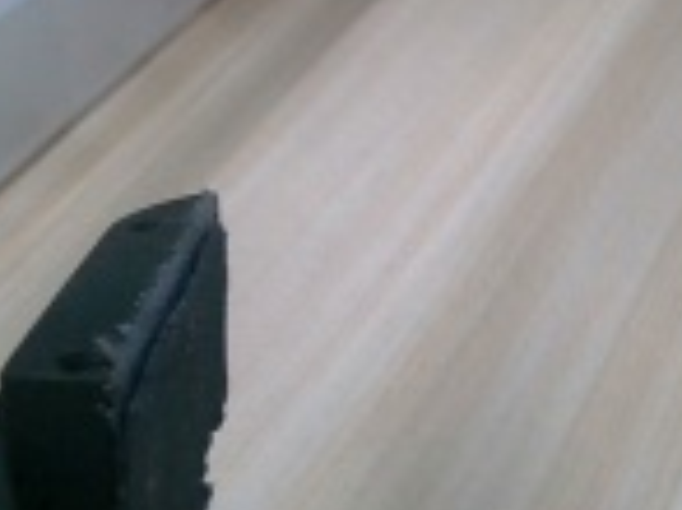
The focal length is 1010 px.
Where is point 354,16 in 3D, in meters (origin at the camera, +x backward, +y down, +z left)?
(-0.240, -0.057, -0.004)

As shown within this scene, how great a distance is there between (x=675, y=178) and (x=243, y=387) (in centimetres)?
10.6

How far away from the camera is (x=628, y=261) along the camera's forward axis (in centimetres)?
20.5

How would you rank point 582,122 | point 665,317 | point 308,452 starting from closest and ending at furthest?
point 308,452, point 665,317, point 582,122

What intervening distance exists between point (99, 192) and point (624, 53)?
0.128m

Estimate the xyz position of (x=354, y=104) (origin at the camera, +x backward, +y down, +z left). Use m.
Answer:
(-0.224, -0.034, -0.003)

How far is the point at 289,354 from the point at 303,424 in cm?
1.4

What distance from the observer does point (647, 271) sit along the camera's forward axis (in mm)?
204

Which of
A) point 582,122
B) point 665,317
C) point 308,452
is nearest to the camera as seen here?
point 308,452

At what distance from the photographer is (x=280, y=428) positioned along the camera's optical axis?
0.180m

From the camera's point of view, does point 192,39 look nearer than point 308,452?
No

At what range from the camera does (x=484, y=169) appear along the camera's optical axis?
216 millimetres

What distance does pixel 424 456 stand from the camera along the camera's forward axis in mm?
179

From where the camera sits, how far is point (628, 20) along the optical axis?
24.7cm

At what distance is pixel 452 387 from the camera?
0.187m

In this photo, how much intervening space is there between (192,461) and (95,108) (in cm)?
14.3

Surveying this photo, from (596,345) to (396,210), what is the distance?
0.159ft

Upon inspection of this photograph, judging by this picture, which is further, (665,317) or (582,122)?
(582,122)

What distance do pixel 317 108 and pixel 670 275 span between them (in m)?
0.083

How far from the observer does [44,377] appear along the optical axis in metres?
0.070

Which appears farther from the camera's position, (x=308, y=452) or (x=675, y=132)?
(x=675, y=132)

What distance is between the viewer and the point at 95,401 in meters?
0.070

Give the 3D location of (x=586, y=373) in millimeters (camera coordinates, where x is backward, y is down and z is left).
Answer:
(-190, 22, -47)
